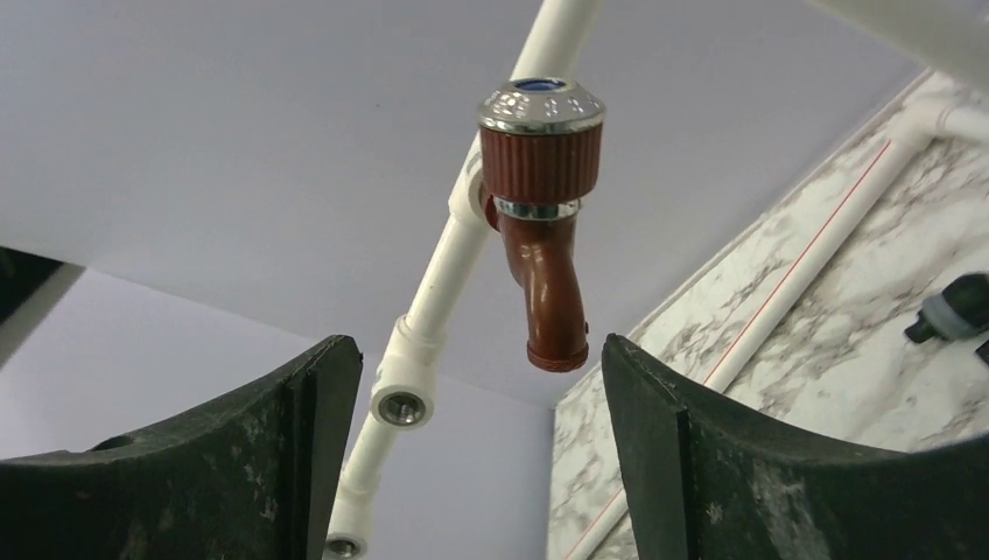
### gripper to the copper faucet: go left or go right?
From what I can see, right.

### Compute the distance along the gripper's forward axis from the finger tips to the copper faucet.
About 4.2 cm along the axis.

